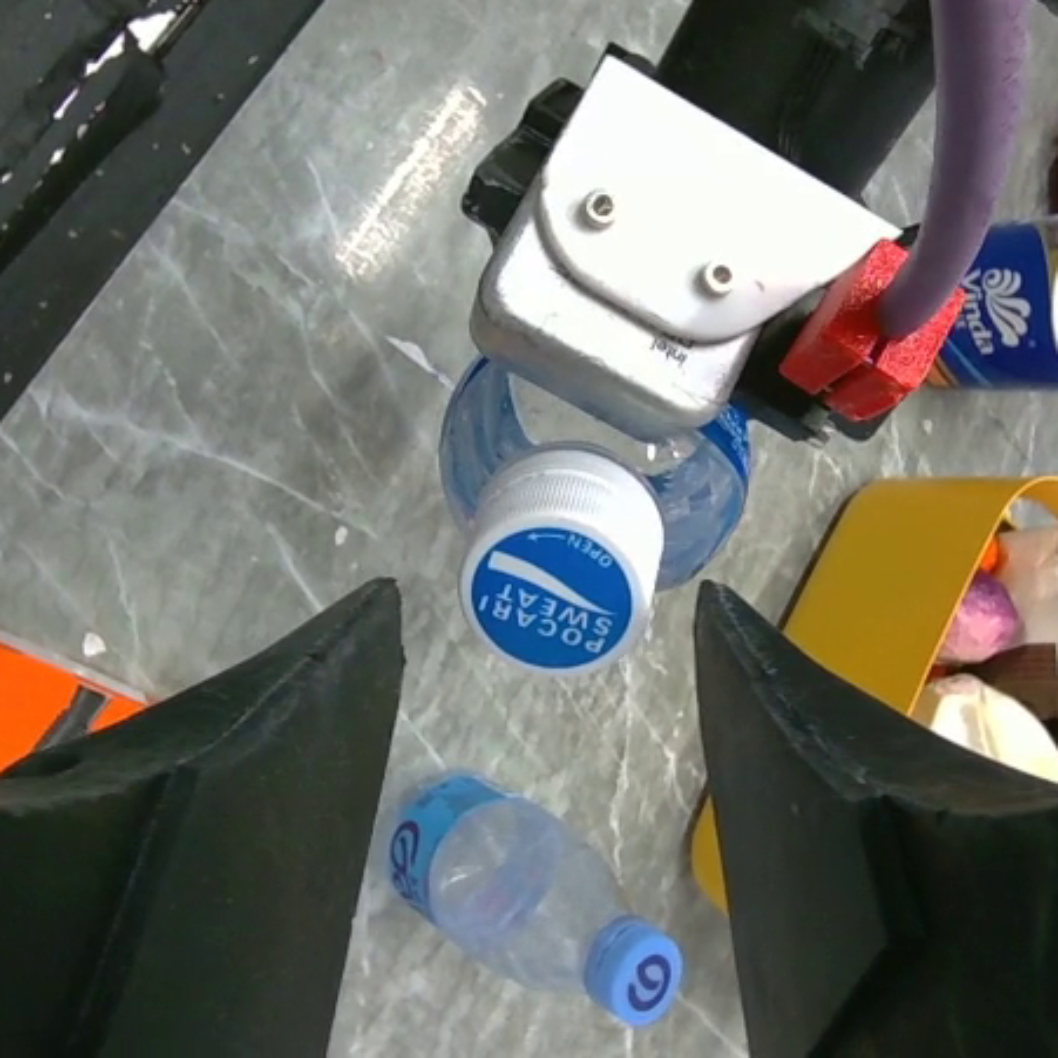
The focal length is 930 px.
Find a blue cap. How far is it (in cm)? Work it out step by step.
Location: (636, 965)
Edge pixels: (608, 1010), (658, 930)
Size in pixels = √((658 - 608)² + (1010 - 930)²) = 94 px
Actual size ≈ 3.0 cm
Depth = focal length × actual size / size in pixels = 930 × 3.0 / 94 = 29.7 cm
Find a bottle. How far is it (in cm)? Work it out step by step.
Location: (484, 864)
Edge pixels: (488, 965), (581, 842)
Size in pixels = √((581 - 488)² + (965 - 842)²) = 154 px
Actual size ≈ 5.9 cm
Depth = focal length × actual size / size in pixels = 930 × 5.9 / 154 = 35.6 cm
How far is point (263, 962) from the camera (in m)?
0.085
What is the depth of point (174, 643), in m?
0.377
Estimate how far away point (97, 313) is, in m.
0.349
